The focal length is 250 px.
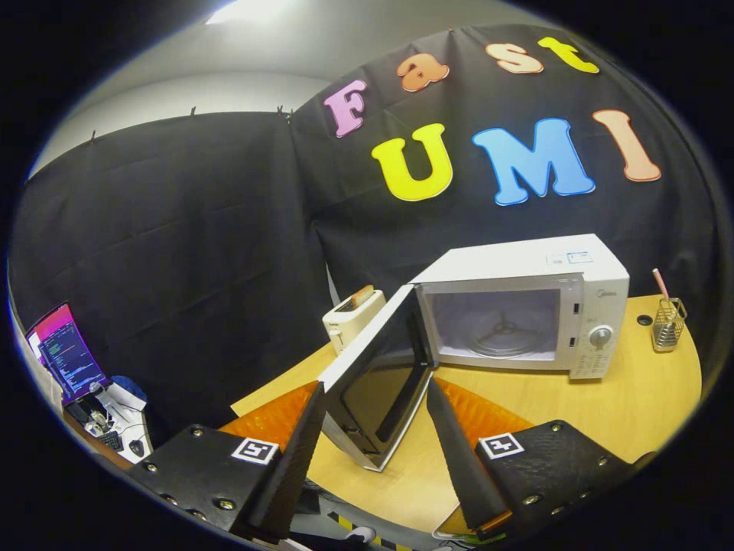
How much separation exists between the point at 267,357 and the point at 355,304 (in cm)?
59.8

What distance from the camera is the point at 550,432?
0.183ft

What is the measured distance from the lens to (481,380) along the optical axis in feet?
1.45

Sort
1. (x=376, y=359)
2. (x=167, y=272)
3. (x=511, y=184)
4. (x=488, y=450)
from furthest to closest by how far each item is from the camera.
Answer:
(x=167, y=272), (x=511, y=184), (x=376, y=359), (x=488, y=450)

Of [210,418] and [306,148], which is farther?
[306,148]

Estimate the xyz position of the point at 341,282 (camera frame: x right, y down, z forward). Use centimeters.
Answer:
(-13.0, 3.7, 126.6)

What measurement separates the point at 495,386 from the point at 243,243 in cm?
105.6

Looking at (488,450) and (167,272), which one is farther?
(167,272)

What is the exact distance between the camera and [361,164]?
0.97 meters

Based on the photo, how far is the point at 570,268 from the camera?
30.5 cm

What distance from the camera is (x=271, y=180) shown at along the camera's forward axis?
1069 millimetres

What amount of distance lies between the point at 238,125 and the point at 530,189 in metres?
1.33

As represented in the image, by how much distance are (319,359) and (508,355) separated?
23.03 inches

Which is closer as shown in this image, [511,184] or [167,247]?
[511,184]

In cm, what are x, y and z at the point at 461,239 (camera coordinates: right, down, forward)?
(33.4, -14.8, 83.9)

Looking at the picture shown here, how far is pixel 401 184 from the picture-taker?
35.60 inches

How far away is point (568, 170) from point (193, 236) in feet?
4.45

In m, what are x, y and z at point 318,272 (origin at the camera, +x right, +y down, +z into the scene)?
(-0.240, -0.016, 1.219)

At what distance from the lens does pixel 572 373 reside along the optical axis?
0.998 feet

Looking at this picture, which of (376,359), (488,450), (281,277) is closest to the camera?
(488,450)

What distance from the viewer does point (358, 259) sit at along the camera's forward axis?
1153 millimetres

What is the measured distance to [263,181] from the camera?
1041 millimetres

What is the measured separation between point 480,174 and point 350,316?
2.162 feet
